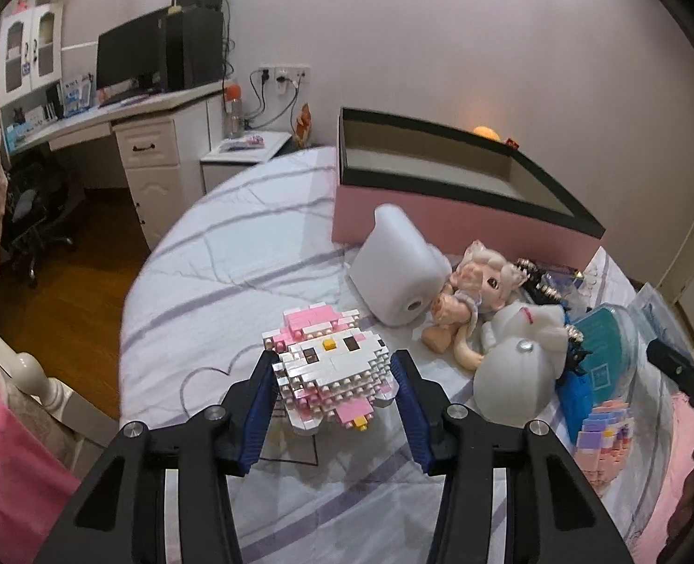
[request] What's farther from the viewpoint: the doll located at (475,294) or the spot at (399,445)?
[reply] My answer is the doll located at (475,294).
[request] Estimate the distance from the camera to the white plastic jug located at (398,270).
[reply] I'd estimate 14.5 cm.
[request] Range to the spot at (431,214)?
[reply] Somewhere near 20.0 cm.
